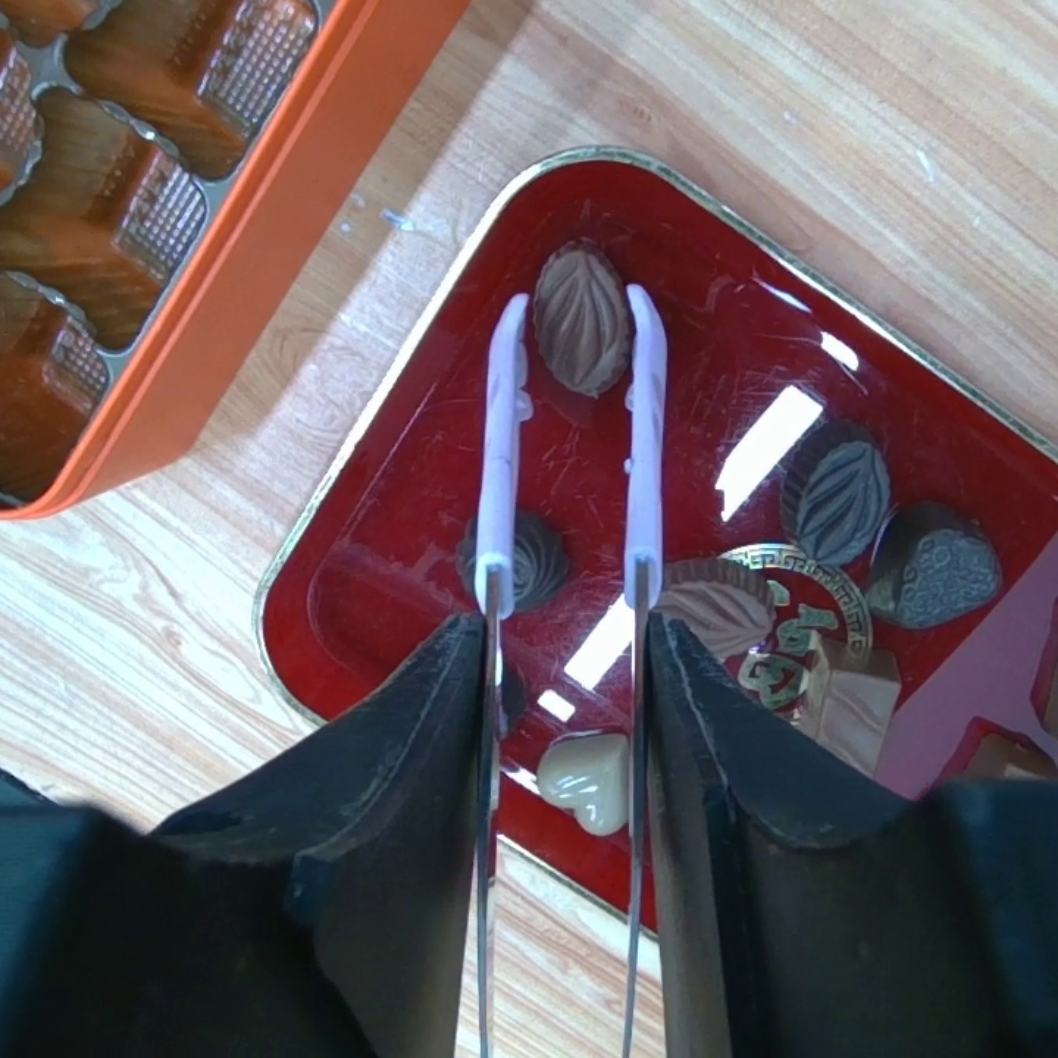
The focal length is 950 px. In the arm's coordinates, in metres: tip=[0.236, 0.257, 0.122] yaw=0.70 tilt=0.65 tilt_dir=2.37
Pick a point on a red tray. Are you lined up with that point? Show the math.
Red tray: pixel (384, 531)
Spot straight below the gripper: (593, 497)
Gap right in the image: about -0.057 m
Gap up in the image: about -0.009 m
Image right, in the arm's axes = (cos(yaw), sin(yaw)) = (cos(0.70), sin(0.70)) = (0.765, 0.644)
Image up, in the arm's axes = (-sin(yaw), cos(yaw)) = (-0.644, 0.765)
Move = gap right * image right + gap up * image up = -0.057 * (0.765, 0.644) + (-0.009) * (-0.644, 0.765) = (-0.038, -0.044) m
Goal = tip + move = (0.236, 0.257) + (-0.038, -0.044) = (0.198, 0.213) m
Distance to move = sqrt((-0.038)^2 + (-0.044)^2) = 0.058 m
Lined up (within 0.02 m)? 0.058 >= 0.02, so no
